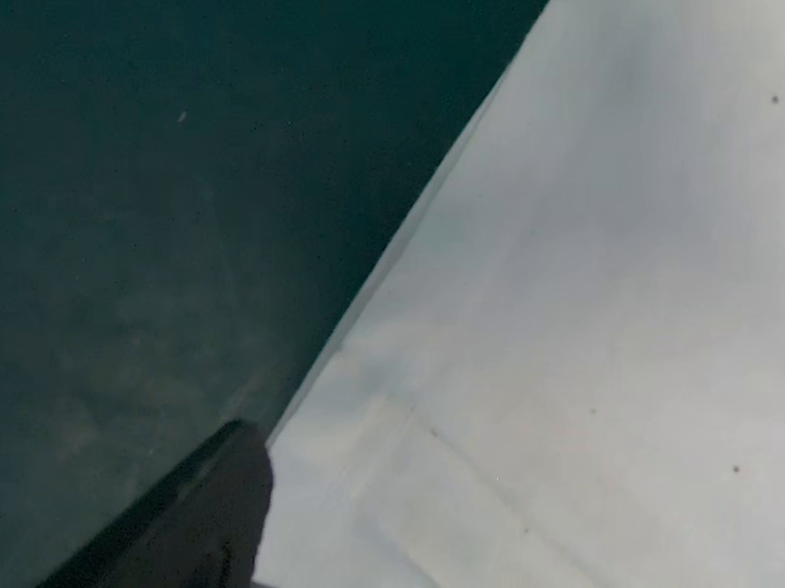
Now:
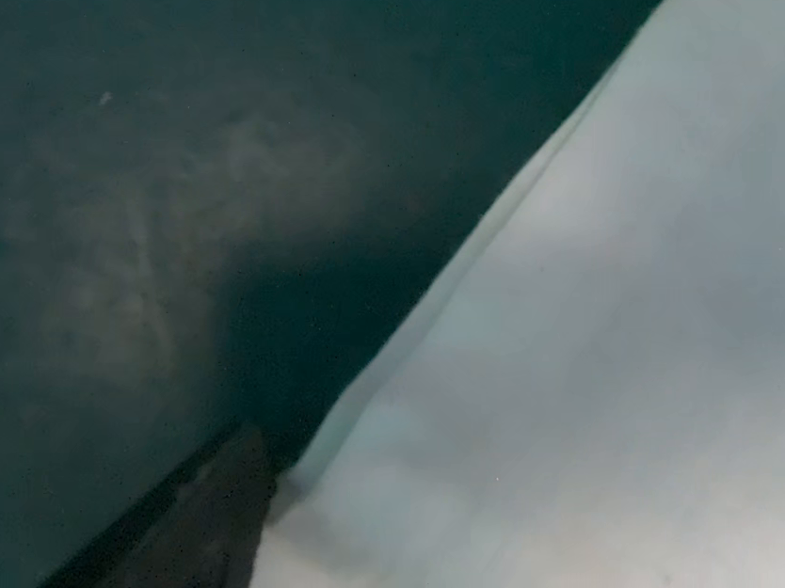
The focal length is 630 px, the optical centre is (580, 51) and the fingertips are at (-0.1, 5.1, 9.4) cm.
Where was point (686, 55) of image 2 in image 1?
[558, 51]
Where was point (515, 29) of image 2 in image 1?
[445, 46]
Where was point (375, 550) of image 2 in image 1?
[380, 387]
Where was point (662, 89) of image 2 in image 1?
[544, 74]
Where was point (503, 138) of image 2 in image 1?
[445, 114]
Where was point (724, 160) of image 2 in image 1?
[591, 115]
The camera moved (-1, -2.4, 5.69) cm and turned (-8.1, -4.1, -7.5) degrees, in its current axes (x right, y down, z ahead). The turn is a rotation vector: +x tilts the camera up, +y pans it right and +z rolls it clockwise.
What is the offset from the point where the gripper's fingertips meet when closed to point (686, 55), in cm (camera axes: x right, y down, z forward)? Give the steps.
Same point in image 1: (558, 51)
Lens distortion: small
Without the rotation = (558, 51) rotated by (8.1, 4.1, 7.5) degrees = (609, -38)
Disparity in y = -38 - 55 = -93 px
Pixels from centre = -38 - 51 = -89 px
Depth = (focal length · move down - pixels from centre · move ahead) / disparity = (630 · (-2.4) - (-89) · 5.69) / (-93) = (-1512 - (-506.41)) / (-93) = -1005.59 / (-93) = 10.8 cm
Right of the camera = (x - centre x) · depth / focal length = (686 - 580) · 10.8 / 630 = 1.8 cm
Down from the camera = (y - centre y) · depth / focal length = (55 - 51) · 10.8 / 630 = 0.1 cm
Offset = (right, down, depth) - fingertips = (1.8, 0.1, 10.8) - (-0.1, 5.1, 9.4) = (1.9, -5.0, 1.4) cm
Between the fingers? no
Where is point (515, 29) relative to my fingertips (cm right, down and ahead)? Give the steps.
Same point in image 1: (445, 46)
Lens distortion: small
Without the rotation = (445, 46) rotated by (8.1, 4.1, 7.5) degrees = (498, -58)
Disparity in y = -58 - 29 = -87 px
Pixels from centre = -58 - 51 = -109 px
Depth = (focal length · move down - pixels from centre · move ahead) / disparity = (630 · (-2.4) - (-109) · 5.69) / (-87) = (-1512 - (-620.21)) / (-87) = -891.79 / (-87) = 10.3 cm
Right of the camera = (x - centre x) · depth / focal length = (515 - 580) · 10.3 / 630 = -1.1 cm
Down from the camera = (y - centre y) · depth / focal length = (29 - 51) · 10.3 / 630 = -0.4 cm
Offset = (right, down, depth) - fingertips = (-1.1, -0.4, 10.3) - (-0.1, 5.1, 9.4) = (-1.0, -5.5, 0.9) cm
Between the fingers? no
